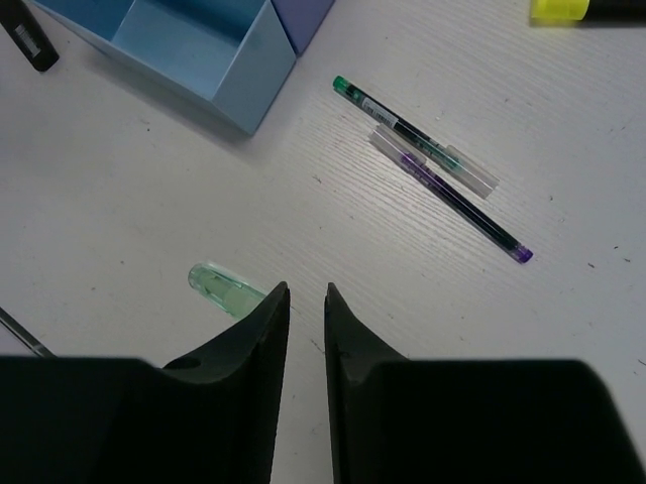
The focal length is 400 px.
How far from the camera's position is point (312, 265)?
0.297m

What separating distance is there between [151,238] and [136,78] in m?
0.140

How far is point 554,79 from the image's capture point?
27.3 cm

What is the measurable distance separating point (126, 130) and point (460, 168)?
0.899 feet

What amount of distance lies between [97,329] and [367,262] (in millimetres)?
233

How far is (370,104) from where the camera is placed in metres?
0.290

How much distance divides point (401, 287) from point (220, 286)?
0.135 meters

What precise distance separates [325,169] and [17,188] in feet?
0.927

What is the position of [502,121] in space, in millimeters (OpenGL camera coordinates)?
(126, 90, -278)

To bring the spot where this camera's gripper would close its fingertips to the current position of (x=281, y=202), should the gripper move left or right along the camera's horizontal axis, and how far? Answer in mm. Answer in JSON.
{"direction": "left", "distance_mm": 26}

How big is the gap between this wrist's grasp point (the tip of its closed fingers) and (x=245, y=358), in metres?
0.071

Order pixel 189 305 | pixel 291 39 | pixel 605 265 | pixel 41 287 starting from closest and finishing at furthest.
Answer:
pixel 605 265
pixel 291 39
pixel 189 305
pixel 41 287

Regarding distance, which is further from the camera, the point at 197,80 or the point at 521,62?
the point at 197,80

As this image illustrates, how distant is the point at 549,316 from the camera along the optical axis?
264 millimetres

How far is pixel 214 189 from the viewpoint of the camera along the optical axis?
316 mm

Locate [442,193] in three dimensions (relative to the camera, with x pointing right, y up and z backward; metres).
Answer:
(0.084, 0.039, -0.277)

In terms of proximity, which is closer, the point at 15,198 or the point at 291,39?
the point at 291,39

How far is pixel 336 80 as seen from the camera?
0.297 m

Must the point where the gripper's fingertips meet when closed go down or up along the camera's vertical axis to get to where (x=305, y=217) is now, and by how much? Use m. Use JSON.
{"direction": "up", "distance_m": 0.040}

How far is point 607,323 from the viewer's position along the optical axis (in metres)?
0.257

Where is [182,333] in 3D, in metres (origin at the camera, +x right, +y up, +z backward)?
(-0.112, -0.068, -0.314)

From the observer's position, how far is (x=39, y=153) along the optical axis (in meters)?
0.350

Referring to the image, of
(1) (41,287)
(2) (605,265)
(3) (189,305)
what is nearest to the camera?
(2) (605,265)

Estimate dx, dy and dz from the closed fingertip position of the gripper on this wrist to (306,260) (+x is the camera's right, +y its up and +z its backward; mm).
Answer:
(-6, 7, -149)

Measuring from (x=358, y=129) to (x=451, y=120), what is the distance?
0.067m

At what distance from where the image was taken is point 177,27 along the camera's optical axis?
328 millimetres
